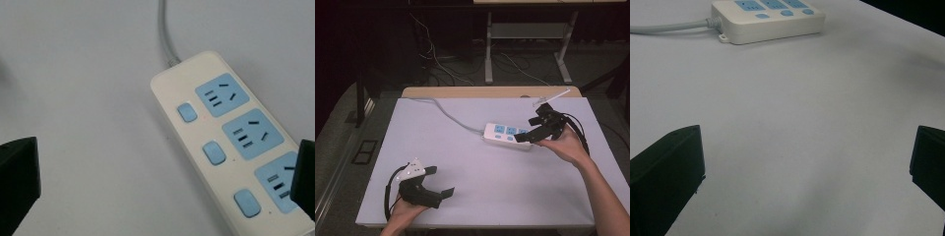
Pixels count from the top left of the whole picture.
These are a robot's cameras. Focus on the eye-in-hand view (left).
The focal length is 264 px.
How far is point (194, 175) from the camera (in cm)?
22.5
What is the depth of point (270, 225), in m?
0.171
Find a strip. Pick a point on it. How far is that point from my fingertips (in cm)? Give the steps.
Where the fingertips would meet: pixel (158, 141), depth ~ 11.2 cm
Strip: pixel (233, 144), depth ~ 20.1 cm
Ahead = object depth - fingertip depth = 20.1 - 11.2 = 8.9 cm
Right of the fingertips ~ 6.4 cm
Down from the fingertips ~ 0.8 cm
Distance = sqrt(ahead**2 + right**2 + down**2) = sqrt(8.9**2 + 6.4**2 + 0.8**2) = 11.0 cm
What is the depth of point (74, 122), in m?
0.279
